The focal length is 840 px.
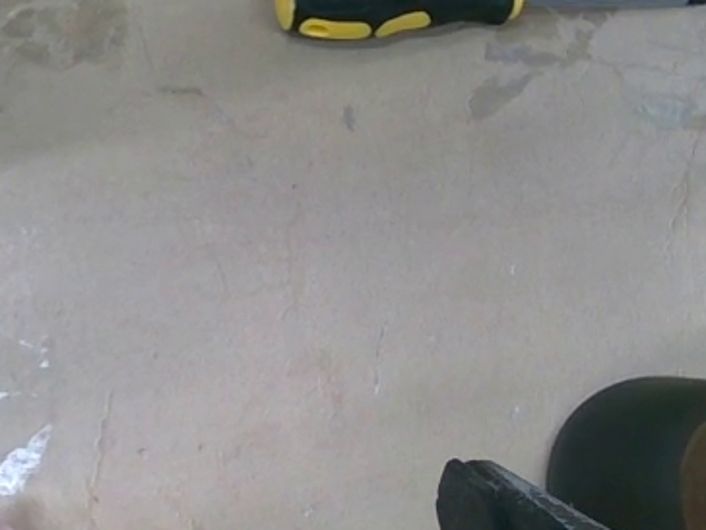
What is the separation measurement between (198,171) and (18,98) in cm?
7.8

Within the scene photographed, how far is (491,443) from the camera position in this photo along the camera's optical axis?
0.331 metres

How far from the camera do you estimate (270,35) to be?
14.09 inches

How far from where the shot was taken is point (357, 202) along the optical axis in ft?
1.135

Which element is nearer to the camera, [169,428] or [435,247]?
[169,428]

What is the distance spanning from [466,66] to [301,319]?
134mm

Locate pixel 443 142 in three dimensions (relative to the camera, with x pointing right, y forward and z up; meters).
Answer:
(0.036, 0.362, 0.050)

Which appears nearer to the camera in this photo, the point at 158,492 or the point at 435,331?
the point at 158,492

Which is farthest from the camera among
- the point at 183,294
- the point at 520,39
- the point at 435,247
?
the point at 520,39

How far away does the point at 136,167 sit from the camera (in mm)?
329

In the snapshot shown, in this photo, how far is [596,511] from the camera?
298 millimetres

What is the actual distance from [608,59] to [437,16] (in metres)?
0.085

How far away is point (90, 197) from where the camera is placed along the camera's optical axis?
322 mm

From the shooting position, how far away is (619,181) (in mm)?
375

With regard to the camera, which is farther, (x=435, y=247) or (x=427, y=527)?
(x=435, y=247)

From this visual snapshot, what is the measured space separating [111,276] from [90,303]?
1.3 centimetres

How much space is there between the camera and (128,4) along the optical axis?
1.141 feet

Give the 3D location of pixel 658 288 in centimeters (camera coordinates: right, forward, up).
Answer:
(12.6, 36.6, -1.1)

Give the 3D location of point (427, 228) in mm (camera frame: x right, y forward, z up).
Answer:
(29, 350, 14)

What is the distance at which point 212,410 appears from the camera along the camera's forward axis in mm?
310

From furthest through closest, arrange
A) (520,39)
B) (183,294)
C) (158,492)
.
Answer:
1. (520,39)
2. (183,294)
3. (158,492)

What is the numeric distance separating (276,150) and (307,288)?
0.059 m

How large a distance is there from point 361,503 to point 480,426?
0.186ft
